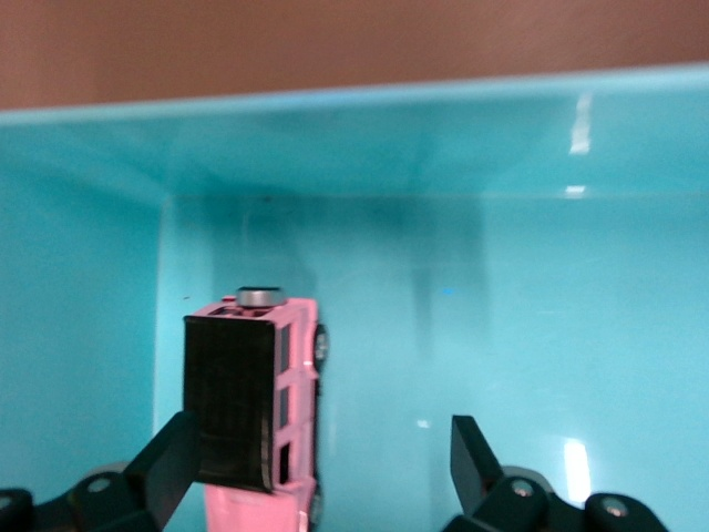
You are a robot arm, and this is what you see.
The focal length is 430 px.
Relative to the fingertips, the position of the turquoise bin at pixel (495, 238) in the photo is higher.
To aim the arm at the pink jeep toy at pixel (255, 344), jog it 1.2 inches left and 1.1 inches up.
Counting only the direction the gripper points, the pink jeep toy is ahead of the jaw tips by 0.4 inches.
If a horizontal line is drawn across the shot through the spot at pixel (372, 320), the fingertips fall below it.
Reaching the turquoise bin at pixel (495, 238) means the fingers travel 2.9 inches right, 2.7 inches up and 1.5 inches forward.
